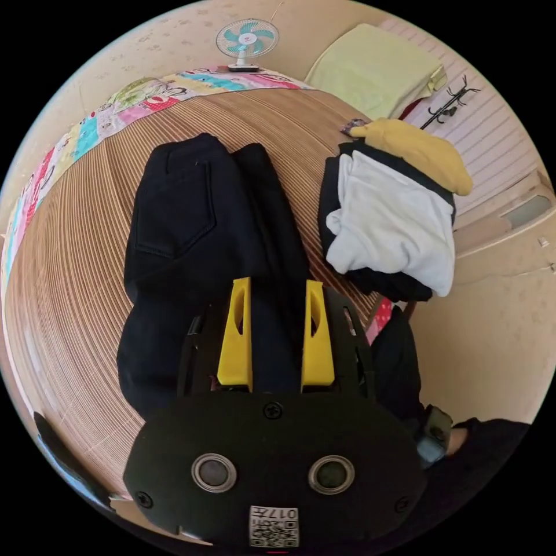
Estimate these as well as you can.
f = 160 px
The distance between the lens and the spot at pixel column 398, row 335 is 11.5 inches.
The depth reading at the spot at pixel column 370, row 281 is 10.0 inches.
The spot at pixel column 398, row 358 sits 10.8 inches from the camera.
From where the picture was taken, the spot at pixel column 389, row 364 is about 10.5 inches away.
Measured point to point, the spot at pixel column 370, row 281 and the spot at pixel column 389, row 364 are 7.2 inches apart.
